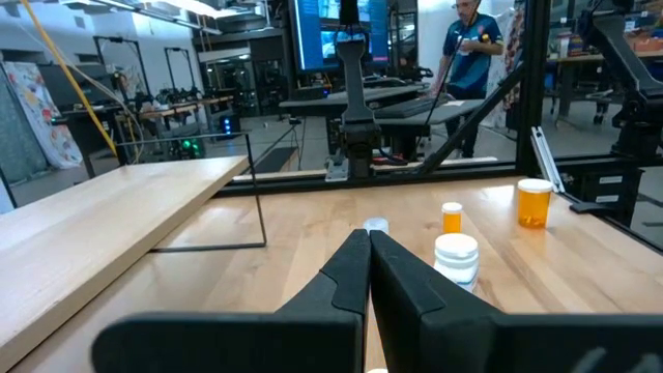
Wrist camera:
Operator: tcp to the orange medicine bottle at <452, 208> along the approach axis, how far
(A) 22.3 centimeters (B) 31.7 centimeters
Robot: B
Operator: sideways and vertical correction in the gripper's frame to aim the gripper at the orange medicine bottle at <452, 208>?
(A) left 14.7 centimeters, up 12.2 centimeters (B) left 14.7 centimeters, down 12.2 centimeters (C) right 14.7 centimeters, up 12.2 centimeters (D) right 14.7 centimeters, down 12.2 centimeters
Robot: D
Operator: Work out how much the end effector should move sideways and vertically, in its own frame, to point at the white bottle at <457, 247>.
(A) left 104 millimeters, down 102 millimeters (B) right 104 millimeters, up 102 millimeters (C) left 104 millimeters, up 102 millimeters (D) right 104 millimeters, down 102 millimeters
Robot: D
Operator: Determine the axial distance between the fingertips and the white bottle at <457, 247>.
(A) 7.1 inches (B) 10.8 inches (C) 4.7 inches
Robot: A
